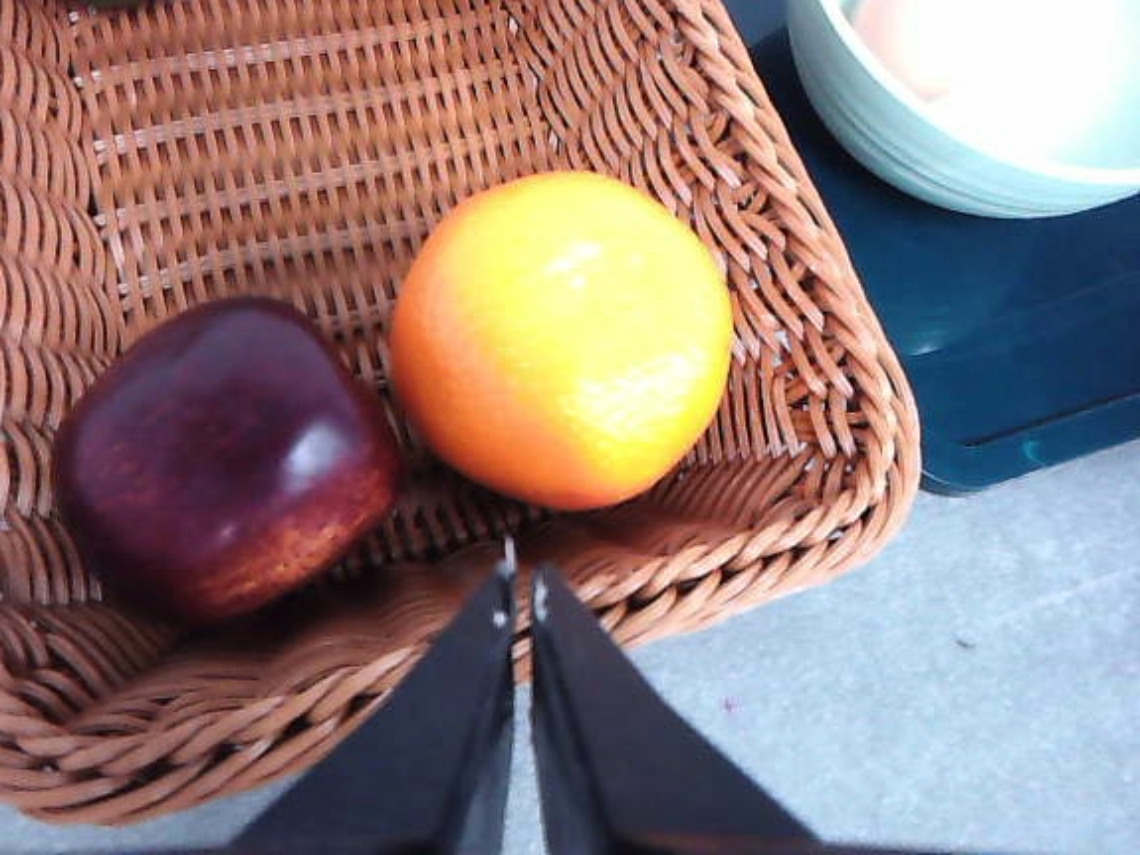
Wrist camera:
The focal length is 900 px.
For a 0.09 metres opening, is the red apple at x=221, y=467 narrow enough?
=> Yes.
